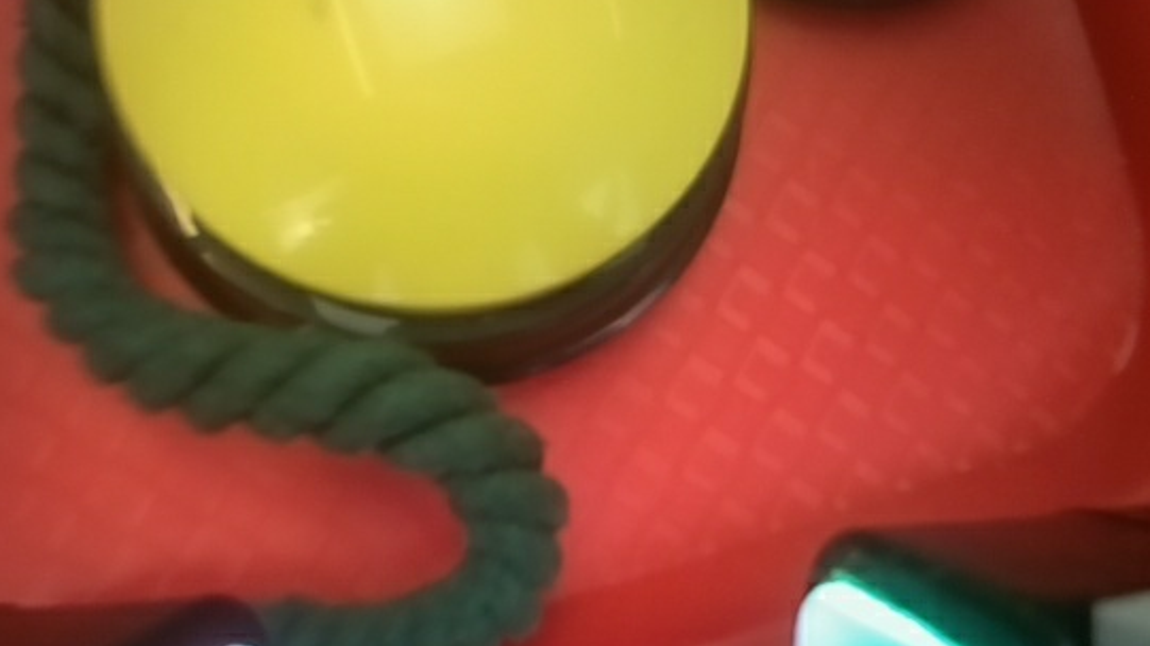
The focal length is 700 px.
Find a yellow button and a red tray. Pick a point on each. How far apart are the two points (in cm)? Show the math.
Yellow button: at (428, 90), depth: about 7.1 cm
Red tray: at (972, 298), depth: about 11.6 cm
Offset across the image: about 8.5 cm
Depth offset = 11.6 - 7.1 = 4.5 cm
Straight-line distance = sqrt(offset across the image^2 + depth offset^2) = sqrt(8.5^2 + 4.5^2) = 9.6 cm
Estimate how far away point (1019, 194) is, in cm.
11.8
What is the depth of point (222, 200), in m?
0.069
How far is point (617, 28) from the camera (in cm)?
7.4
